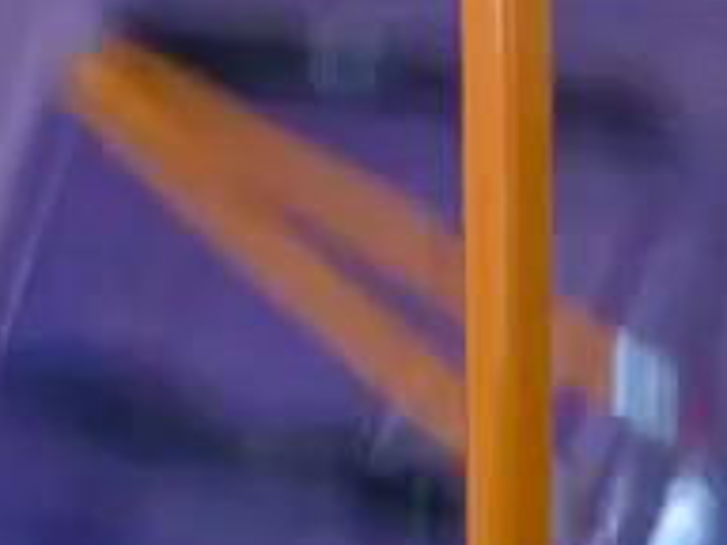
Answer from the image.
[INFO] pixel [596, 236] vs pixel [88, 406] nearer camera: pixel [596, 236]
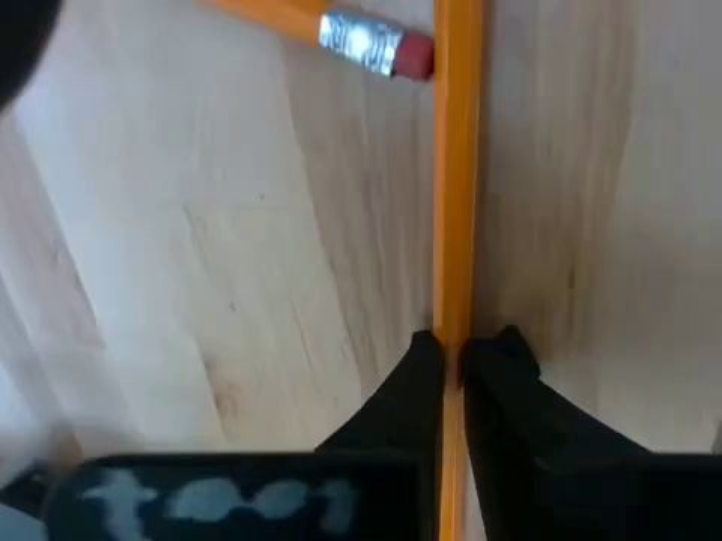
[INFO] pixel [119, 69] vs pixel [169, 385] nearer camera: pixel [119, 69]
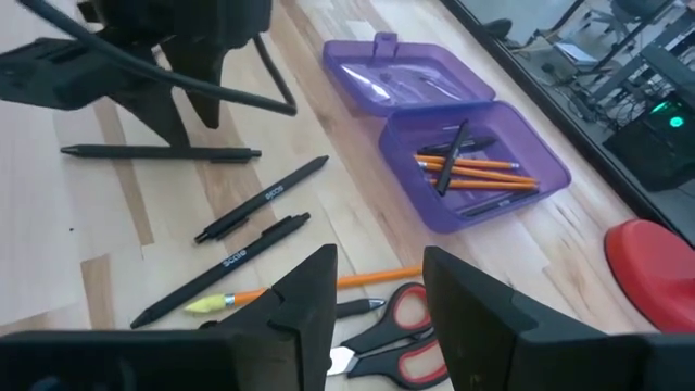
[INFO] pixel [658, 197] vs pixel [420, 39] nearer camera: pixel [420, 39]
